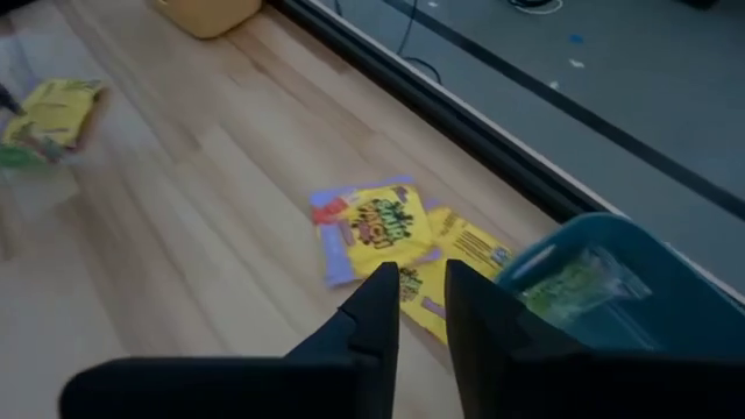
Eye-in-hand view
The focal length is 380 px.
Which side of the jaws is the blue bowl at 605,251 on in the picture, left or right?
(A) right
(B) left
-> (A) right
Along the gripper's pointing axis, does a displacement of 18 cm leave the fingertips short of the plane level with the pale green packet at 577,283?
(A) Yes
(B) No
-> (B) No
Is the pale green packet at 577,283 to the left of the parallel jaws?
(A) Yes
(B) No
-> (B) No
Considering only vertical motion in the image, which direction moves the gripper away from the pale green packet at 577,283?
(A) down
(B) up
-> (B) up
